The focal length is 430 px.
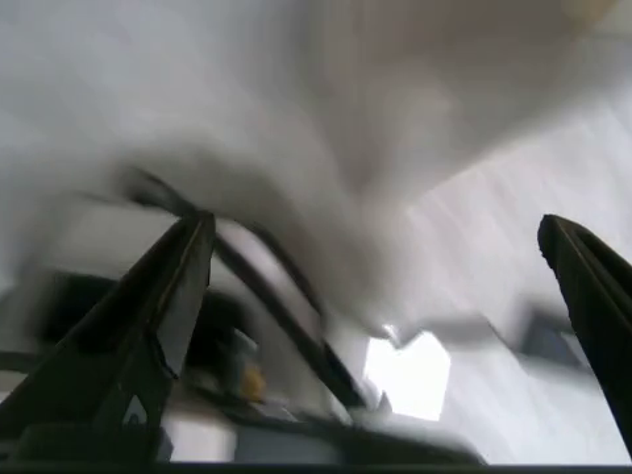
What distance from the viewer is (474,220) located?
0.748 m

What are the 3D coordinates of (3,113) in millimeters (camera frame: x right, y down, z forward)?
(-563, -223, 817)

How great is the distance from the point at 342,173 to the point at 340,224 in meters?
0.092

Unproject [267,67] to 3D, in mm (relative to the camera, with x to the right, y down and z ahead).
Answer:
(-79, -287, 736)

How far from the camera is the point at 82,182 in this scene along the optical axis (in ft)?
2.699

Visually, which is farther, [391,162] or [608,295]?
[391,162]

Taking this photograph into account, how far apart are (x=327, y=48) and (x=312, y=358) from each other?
1.658 feet

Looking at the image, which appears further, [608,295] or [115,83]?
[115,83]

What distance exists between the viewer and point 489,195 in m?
0.739

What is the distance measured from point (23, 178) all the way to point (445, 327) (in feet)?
2.722

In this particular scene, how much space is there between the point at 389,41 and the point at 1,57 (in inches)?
26.69

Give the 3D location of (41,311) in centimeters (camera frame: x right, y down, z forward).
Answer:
(-34.5, 9.4, 56.7)

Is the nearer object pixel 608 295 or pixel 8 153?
pixel 608 295

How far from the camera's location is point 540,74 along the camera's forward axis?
704 mm

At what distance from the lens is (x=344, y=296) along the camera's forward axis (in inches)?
31.40

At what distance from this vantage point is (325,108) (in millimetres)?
737

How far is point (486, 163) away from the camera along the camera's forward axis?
73.3cm

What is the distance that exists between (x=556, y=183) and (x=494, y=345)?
31.2cm

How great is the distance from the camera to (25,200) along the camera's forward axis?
0.841 meters

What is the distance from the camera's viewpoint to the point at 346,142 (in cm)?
75.1

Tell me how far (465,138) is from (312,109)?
0.881 feet
